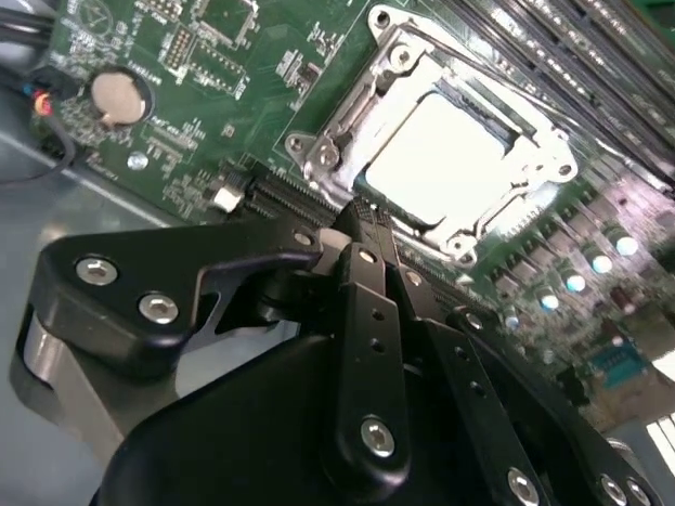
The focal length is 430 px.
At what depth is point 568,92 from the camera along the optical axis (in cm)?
15.5

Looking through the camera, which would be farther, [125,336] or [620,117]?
[620,117]

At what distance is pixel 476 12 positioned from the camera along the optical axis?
142mm

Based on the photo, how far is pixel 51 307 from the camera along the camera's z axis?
2.59 inches

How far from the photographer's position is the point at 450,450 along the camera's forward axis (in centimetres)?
7.4

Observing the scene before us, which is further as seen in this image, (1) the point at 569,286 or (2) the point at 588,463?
(1) the point at 569,286

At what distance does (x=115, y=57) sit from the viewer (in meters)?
0.159

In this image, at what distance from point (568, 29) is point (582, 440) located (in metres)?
0.129

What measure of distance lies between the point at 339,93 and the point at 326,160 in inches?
1.02

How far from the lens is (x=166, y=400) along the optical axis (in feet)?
0.223

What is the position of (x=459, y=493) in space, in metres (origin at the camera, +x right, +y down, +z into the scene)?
(0.019, 0.038, 0.067)

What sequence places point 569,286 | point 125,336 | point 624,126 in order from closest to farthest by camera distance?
point 125,336 < point 624,126 < point 569,286

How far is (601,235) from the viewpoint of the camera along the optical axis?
0.190m

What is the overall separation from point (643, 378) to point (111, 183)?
0.902 feet

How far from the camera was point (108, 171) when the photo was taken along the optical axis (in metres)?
0.186

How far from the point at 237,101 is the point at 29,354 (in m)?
0.121

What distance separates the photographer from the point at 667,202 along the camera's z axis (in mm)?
179

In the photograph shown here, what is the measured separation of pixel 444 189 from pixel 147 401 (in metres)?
0.138

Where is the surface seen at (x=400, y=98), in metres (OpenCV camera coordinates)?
(0.023, -0.056, 0.154)

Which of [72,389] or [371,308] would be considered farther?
[371,308]

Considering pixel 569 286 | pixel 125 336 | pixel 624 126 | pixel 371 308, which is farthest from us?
pixel 569 286

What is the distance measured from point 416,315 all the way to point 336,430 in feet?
0.162

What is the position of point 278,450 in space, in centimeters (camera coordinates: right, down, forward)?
(-0.8, 2.8, 6.2)
